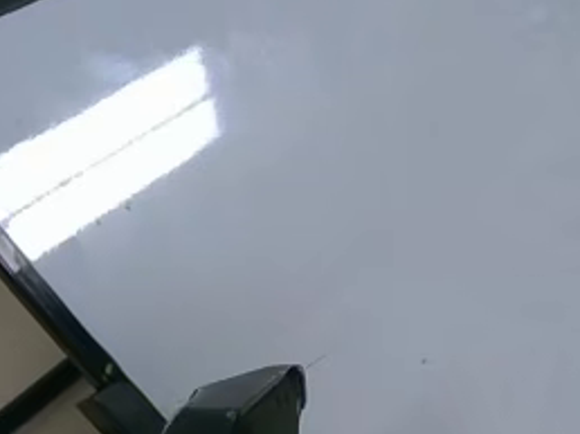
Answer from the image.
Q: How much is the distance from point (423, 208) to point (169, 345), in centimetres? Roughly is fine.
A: around 8 cm
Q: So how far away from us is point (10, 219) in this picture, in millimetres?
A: around 178 mm
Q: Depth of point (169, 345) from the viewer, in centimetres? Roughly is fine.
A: around 18 cm
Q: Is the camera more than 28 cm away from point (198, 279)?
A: no
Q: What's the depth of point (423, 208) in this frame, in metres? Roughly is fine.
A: around 0.23 m
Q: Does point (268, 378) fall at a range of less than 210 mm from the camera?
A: yes
